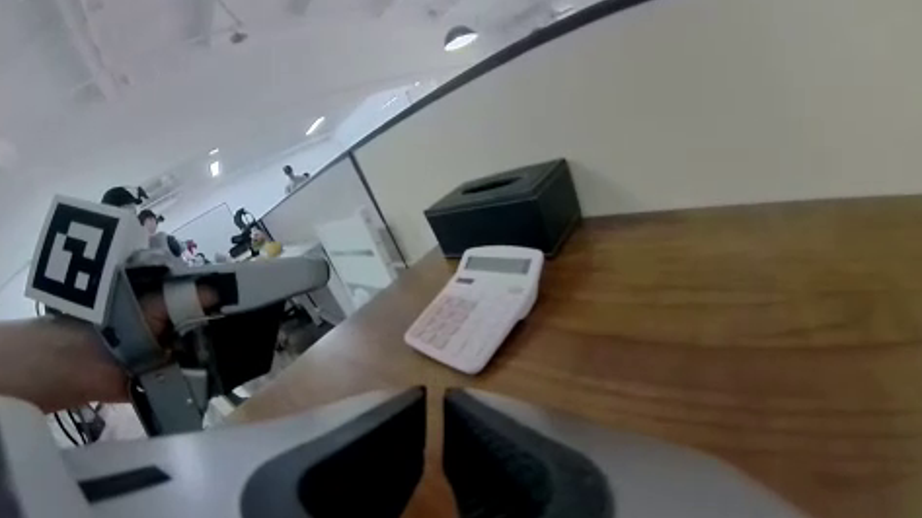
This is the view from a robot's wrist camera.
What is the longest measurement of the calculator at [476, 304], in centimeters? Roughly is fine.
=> 15 cm
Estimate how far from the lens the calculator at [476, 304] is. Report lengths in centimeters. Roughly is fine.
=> 31 cm
